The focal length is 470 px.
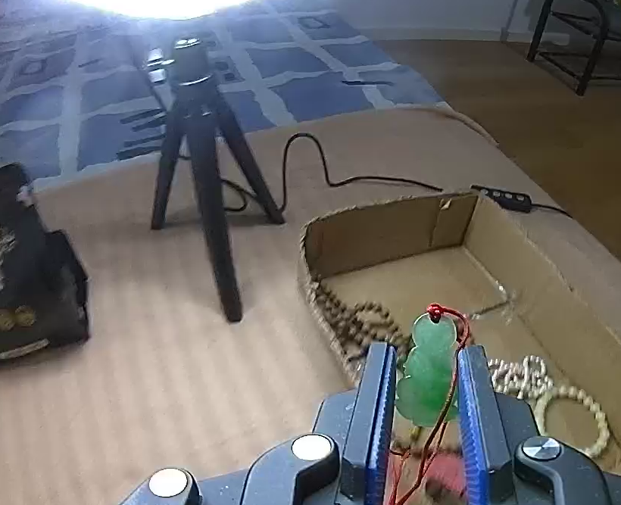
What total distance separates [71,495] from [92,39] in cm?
85.2

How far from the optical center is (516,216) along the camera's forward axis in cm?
45.8

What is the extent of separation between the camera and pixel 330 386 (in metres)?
0.318

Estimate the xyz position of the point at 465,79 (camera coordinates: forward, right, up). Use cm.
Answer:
(150.0, 52.6, 61.4)

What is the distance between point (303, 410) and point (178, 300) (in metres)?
0.137

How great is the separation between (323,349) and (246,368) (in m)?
0.059

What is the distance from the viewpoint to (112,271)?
1.264 feet

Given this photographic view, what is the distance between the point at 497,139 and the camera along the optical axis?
4.003ft

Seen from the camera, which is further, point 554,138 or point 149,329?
point 554,138

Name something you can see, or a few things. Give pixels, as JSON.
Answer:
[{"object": "thin red cord", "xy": [422, 471]}, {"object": "green jade pendant", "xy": [427, 378]}]

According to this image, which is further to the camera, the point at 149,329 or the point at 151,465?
the point at 149,329

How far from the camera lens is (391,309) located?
1.172ft

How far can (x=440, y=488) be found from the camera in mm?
226

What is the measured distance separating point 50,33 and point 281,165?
74.5cm

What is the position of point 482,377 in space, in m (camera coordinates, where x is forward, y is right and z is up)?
(0.098, 0.038, -0.029)

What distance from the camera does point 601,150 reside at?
4.029ft

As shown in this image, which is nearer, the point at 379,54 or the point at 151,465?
the point at 151,465

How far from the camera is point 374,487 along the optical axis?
0.075 metres
